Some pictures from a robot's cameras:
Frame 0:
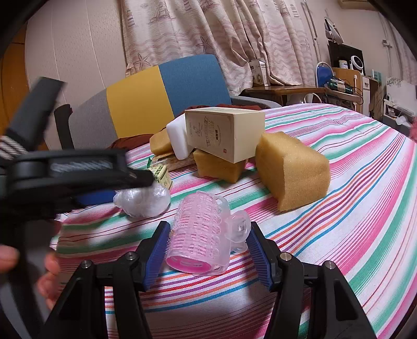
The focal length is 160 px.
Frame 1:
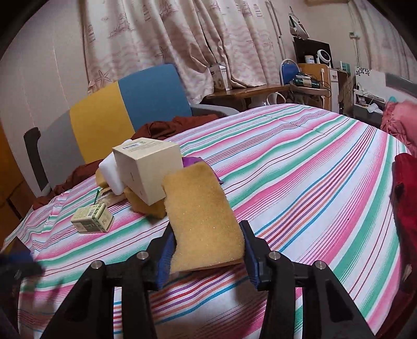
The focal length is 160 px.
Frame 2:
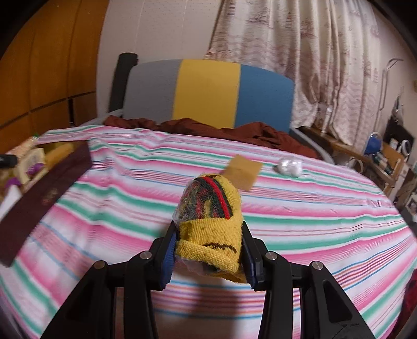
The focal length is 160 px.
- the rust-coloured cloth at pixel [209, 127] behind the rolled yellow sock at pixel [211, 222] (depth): 0.396m.
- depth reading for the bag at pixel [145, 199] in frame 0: 0.160m.
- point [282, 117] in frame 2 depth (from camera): 0.886m.
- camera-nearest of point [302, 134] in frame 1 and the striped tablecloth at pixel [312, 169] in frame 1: The striped tablecloth at pixel [312, 169] in frame 1.
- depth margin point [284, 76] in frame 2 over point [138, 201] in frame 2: 0.615m.
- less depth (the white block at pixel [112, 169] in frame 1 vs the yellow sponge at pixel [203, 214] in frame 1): The yellow sponge.
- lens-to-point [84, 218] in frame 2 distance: 0.162m.
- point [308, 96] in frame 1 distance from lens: 1.277m.
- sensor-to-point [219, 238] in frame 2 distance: 0.085m.
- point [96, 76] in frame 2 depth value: 0.961m.
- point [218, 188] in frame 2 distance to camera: 0.103m.
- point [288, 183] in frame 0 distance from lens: 0.121m.
